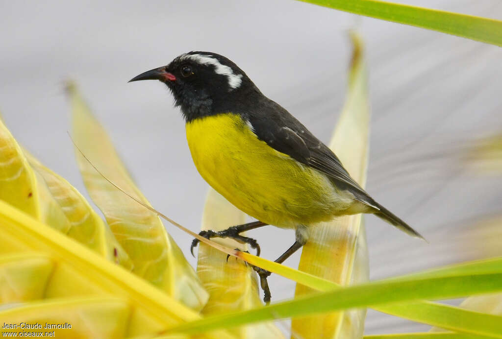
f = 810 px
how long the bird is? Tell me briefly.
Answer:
4 in end to end.
